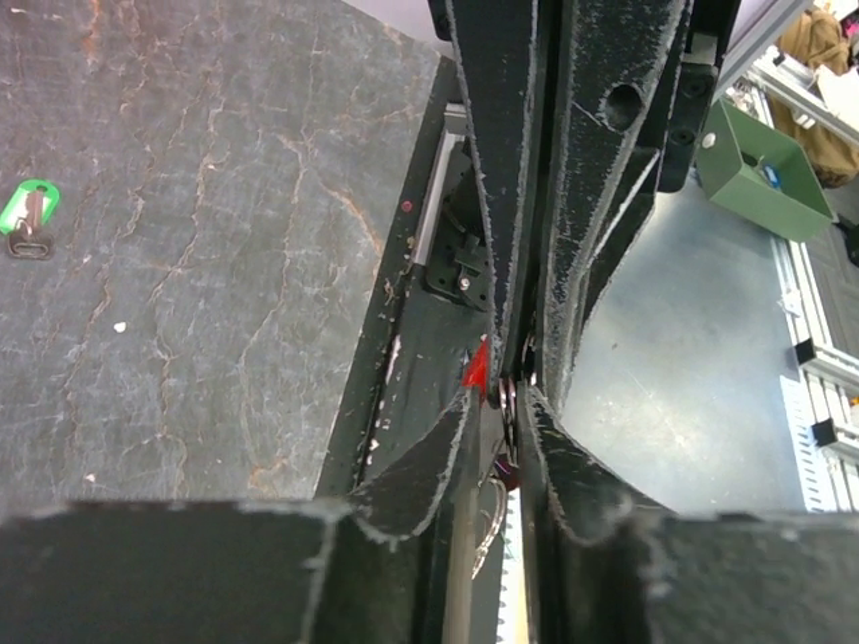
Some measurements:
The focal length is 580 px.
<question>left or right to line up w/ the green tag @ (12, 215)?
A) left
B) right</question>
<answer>A) left</answer>
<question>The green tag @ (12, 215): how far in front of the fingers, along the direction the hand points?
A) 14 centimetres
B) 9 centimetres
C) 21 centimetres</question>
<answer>C) 21 centimetres</answer>
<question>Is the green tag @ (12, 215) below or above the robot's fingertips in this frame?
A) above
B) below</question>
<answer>A) above</answer>
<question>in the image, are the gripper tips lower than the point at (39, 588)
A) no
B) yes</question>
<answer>A) no</answer>
